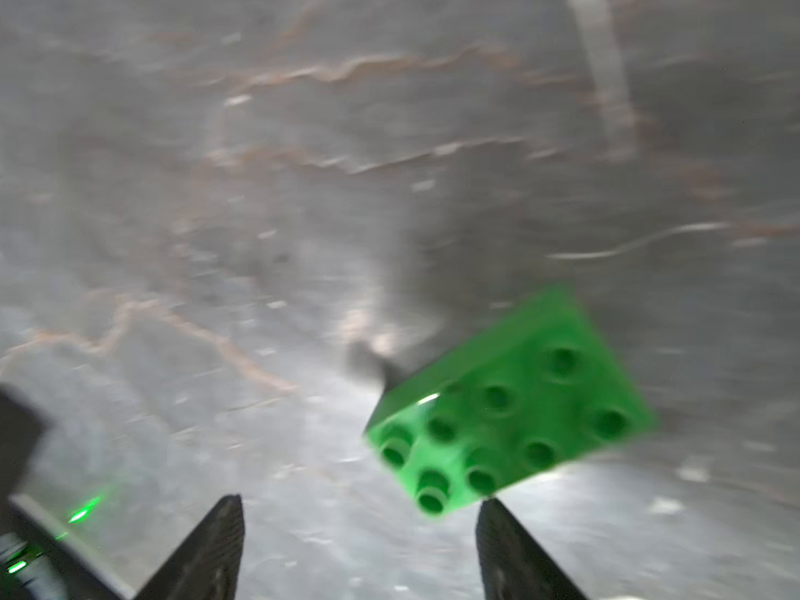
### How big a vertical shift, in the gripper's own frame, aims the gripper at the green brick located at column 512, row 408 in centimeters? Use a full sentence.
In the end effector frame, the vertical misalignment between the approach axis and the green brick located at column 512, row 408 is 3.0cm up.

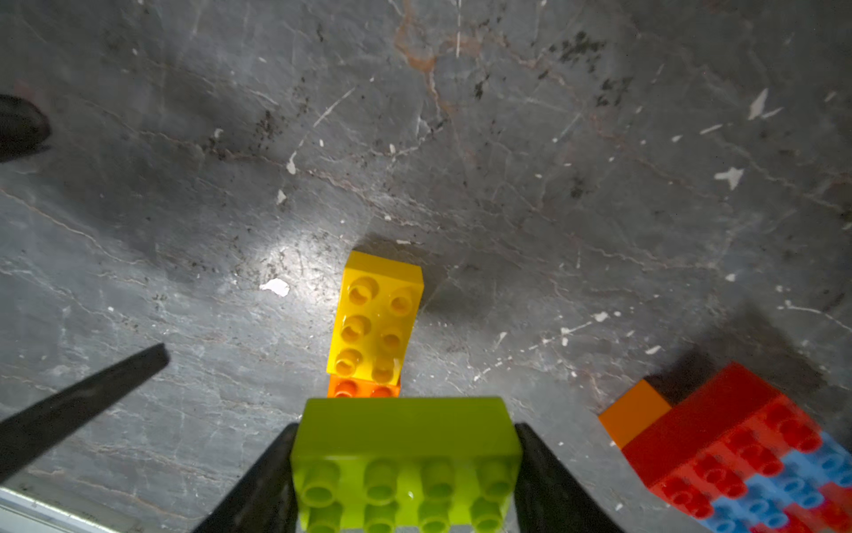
### How big a vertical shift, in the gripper's own frame, aims the gripper at the yellow brick in centimeters? Use a full sentence.
In the end effector frame, the vertical misalignment between the approach axis and the yellow brick is 1.6cm up.

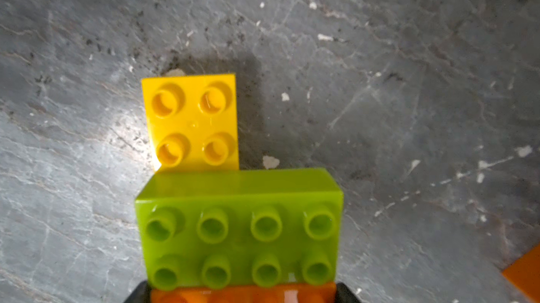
### How big a vertical shift, in the gripper's own frame, aims the gripper at the yellow brick located at column 192, row 120 in centimeters? Use a full sentence.
In the end effector frame, the vertical misalignment between the approach axis and the yellow brick located at column 192, row 120 is 5.6cm up.

